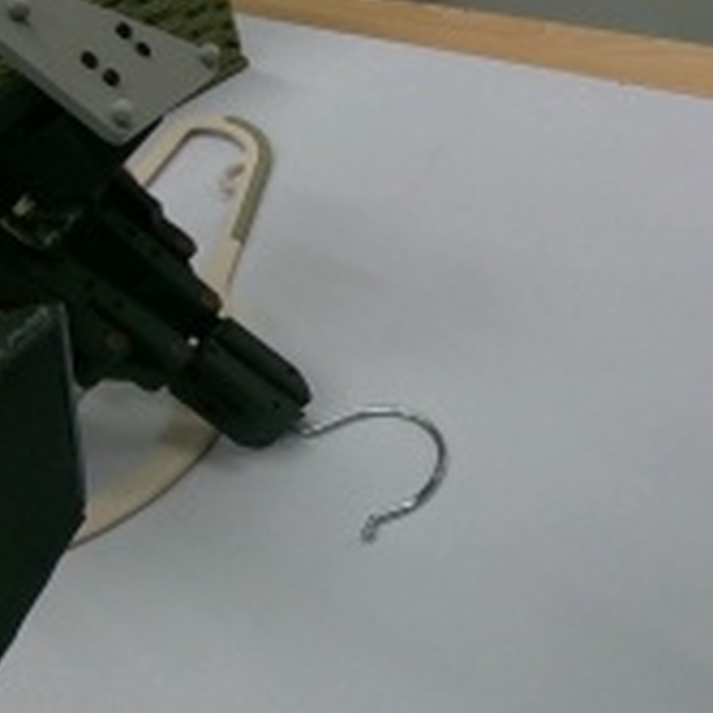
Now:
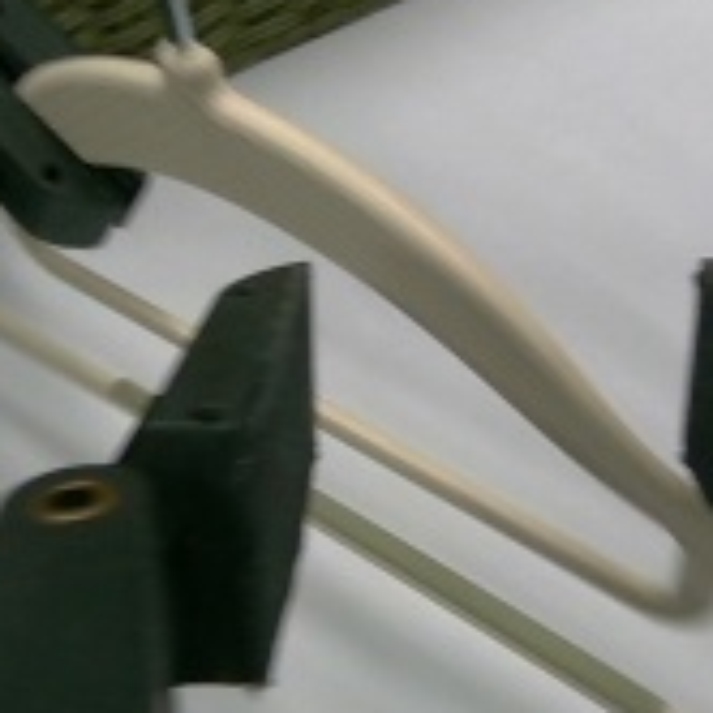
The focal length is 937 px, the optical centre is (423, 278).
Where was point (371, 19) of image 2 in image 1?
hidden
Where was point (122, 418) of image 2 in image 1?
out of view
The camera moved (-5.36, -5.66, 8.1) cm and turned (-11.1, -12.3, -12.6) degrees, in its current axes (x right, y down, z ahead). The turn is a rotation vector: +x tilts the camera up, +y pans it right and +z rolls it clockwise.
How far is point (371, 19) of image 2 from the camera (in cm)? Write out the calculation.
Same point in image 1: hidden, so can't triangulate
Estimated depth ≈ 41.1 cm
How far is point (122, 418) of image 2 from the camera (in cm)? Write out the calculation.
Same point in image 1: out of view, so can't triangulate
Estimated depth ≈ 27.3 cm
